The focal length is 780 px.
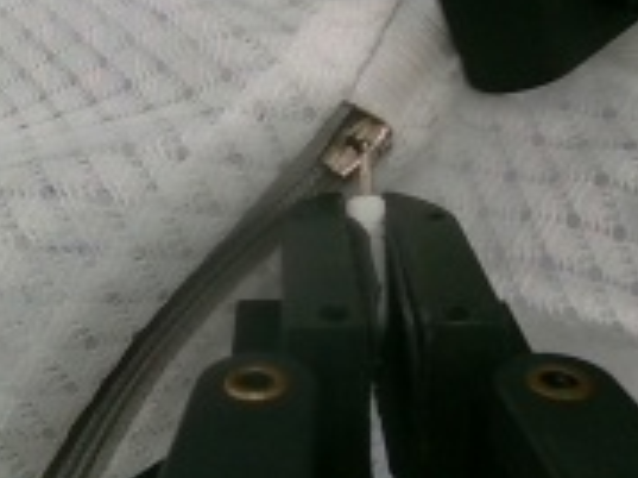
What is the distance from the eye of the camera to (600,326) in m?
0.144

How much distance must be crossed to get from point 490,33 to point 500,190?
1.21 inches

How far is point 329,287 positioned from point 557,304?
7.7 centimetres

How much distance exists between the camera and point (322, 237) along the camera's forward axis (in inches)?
3.57

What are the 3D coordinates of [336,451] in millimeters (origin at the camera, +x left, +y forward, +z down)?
(-2, 73, 20)

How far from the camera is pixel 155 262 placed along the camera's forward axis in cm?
9.0

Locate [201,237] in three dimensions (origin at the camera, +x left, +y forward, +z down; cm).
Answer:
(1.4, 9.1, 0.0)

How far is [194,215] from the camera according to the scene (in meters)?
0.090

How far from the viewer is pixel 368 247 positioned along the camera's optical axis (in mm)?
95

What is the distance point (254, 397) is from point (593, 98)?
97mm

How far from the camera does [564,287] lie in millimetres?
144

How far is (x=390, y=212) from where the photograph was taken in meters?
0.097

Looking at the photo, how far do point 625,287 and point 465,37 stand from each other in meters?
0.054

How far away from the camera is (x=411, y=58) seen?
0.127 m

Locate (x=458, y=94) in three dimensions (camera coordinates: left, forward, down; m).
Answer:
(-0.024, 0.133, -0.025)

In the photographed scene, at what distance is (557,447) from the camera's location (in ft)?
0.196

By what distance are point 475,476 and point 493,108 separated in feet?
0.266
